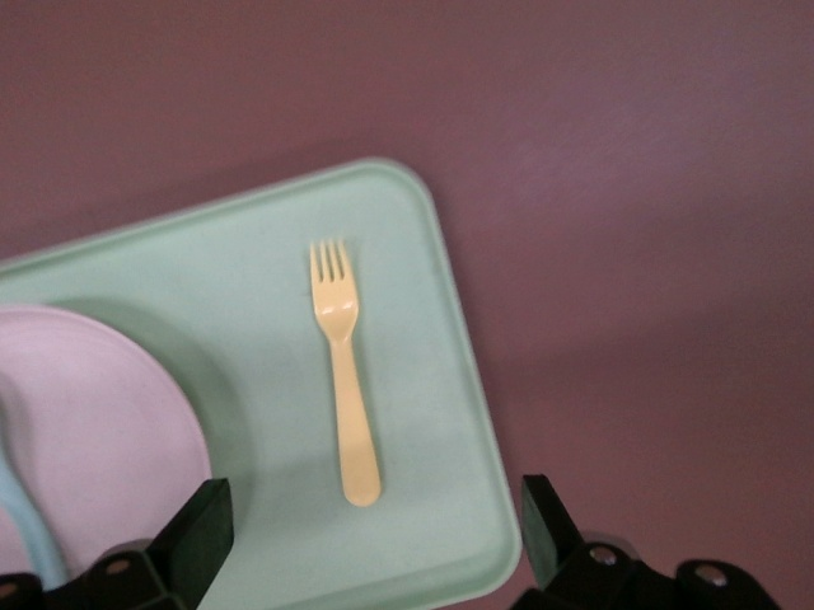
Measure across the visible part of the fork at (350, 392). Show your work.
True size ~ 15.3 cm
Opposite edges: (326, 243), (368, 504)
Apparent size = sqrt((368 - 326)**2 + (504 - 243)**2) = 264 px
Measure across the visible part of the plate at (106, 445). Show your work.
True size ~ 10.6 cm
Opposite edges: (9, 456), (169, 376)
Apparent size = sqrt((169 - 9)**2 + (456 - 376)**2) = 179 px
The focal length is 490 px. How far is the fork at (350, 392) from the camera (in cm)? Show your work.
Depth = focal length * true size / apparent size = 490 * 15.3 / 264 = 28.4 cm
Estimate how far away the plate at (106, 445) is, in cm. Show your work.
Depth = focal length * true size / apparent size = 490 * 10.6 / 179 = 29.0 cm
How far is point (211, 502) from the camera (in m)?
0.133
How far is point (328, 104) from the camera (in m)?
0.271
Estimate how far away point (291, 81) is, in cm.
27.0
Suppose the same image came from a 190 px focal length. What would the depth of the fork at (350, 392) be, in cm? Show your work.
Depth = focal length * true size / apparent size = 190 * 15.3 / 264 = 11.0 cm
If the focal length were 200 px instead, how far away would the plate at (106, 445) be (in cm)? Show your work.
Depth = focal length * true size / apparent size = 200 * 10.6 / 179 = 11.8 cm
